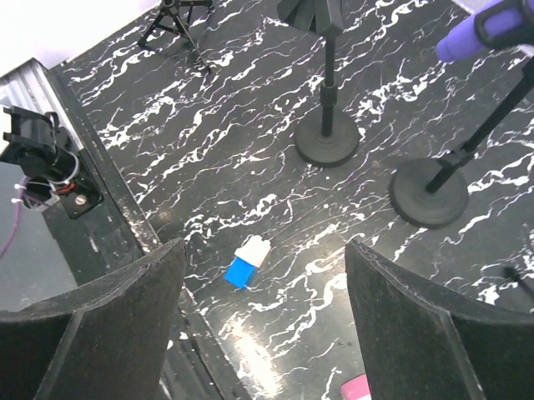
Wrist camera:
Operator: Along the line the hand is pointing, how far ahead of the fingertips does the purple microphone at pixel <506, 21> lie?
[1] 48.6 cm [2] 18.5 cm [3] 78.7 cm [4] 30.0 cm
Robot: [2] 18.5 cm
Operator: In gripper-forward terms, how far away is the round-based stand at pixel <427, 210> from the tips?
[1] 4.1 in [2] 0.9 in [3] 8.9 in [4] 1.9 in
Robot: [3] 8.9 in
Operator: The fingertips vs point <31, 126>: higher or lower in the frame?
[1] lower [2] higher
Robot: [1] lower
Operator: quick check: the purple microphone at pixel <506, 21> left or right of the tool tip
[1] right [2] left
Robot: [1] right
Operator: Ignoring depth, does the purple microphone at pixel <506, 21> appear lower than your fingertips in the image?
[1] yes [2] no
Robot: [2] no
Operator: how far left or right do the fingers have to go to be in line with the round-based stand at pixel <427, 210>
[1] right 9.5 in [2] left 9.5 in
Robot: [1] right 9.5 in
